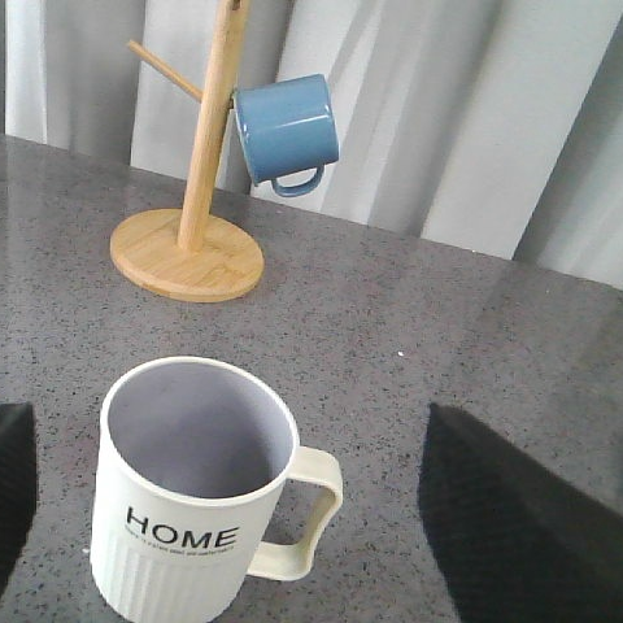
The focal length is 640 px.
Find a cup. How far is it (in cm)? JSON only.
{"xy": [200, 453], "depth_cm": 33.1}
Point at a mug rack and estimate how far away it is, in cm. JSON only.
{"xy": [186, 253], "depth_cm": 53.2}
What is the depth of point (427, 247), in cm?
65.7
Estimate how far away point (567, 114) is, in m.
0.572
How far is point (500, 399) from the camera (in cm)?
47.7
